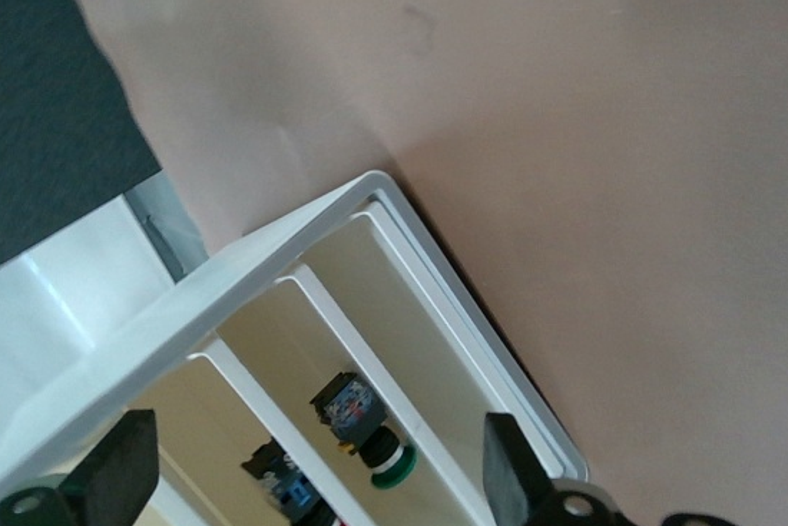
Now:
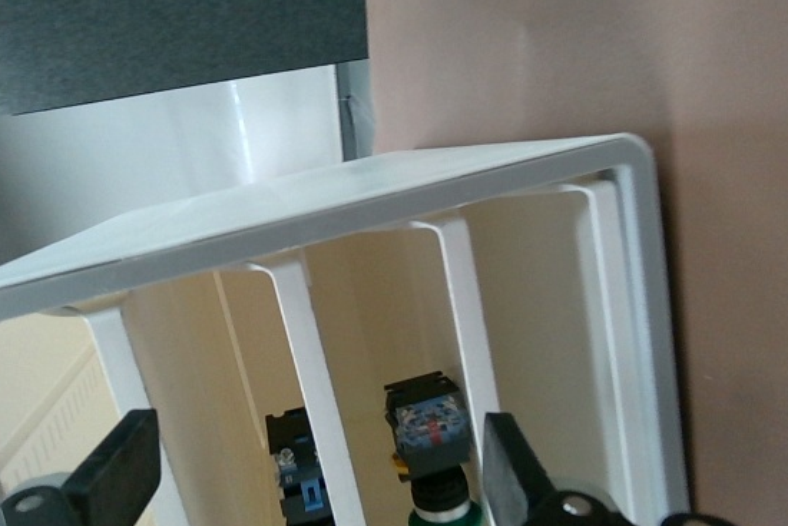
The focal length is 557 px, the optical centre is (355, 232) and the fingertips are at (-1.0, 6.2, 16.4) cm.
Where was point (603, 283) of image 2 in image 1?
[405, 262]
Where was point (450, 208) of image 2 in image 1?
[293, 260]
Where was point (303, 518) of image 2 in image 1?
[300, 513]
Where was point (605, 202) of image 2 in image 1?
[380, 215]
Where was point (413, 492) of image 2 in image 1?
[363, 458]
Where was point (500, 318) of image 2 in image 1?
[359, 316]
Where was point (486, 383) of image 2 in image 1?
[372, 361]
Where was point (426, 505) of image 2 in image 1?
[375, 462]
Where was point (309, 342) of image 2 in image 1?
[250, 385]
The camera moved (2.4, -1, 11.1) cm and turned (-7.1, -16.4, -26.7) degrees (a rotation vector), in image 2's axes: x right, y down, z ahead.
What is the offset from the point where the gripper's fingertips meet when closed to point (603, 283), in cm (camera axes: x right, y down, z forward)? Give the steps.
Same point in image 1: (405, 262)
Lens distortion: small
Without the rotation = (405, 262) rotated by (7.1, 16.4, 26.7) degrees = (564, 254)
Disparity in x = 564 − 603 = -39 px
Pixels from centre = 564 − 355 = 209 px
Depth = (focal length × move right − pixels from centre × move ahead) / disparity = (557 × 2.4 − 209 × 11.1) / (-39) = (1336.8 − 2319.9) / (-39) = -983.1 / (-39) = 25.2 cm
Right of the camera = (x − centre x) × depth / focal length = (603 − 355) × 25.2 / 557 = 11.2 cm
Down from the camera = (y − centre y) × depth / focal length = (283 − 232) × 25.2 / 557 = 2.3 cm
Offset = (right, down, depth) − fingertips = (11.2, 2.3, 25.2) − (-1.0, 6.2, 16.4) = (12.2, -3.9, 8.8) cm
Is that point where the fingertips would close? no
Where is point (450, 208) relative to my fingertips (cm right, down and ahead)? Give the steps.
Same point in image 1: (293, 260)
Lens distortion: small
Without the rotation = (293, 260) rotated by (7.1, 16.4, 26.7) degrees = (458, 199)
Disparity in y = 199 − 208 = -9 px, too small to triangulate
Depth by eye ≈ 21.1 cm
Right of the camera = (x − centre x) × depth / focal length = (450 − 355) × 21.1 / 557 = 3.6 cm
Down from the camera = (y − centre y) × depth / focal length = (208 − 232) × 21.1 / 557 = -0.9 cm
Offset = (right, down, depth) − fingertips = (3.6, -0.9, 21.1) − (-1.0, 6.2, 16.4) = (4.6, -7.1, 4.7) cm
Is that point where the fingertips would close? no
